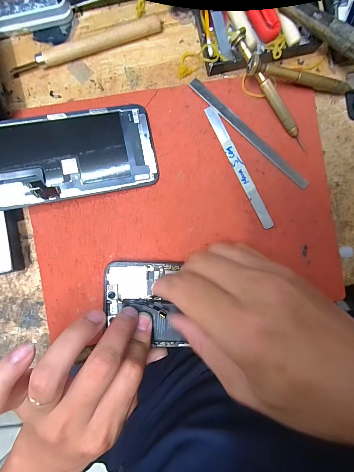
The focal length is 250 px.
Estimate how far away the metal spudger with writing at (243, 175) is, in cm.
21.5
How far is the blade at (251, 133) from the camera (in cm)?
21.4
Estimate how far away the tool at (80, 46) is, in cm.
20.9
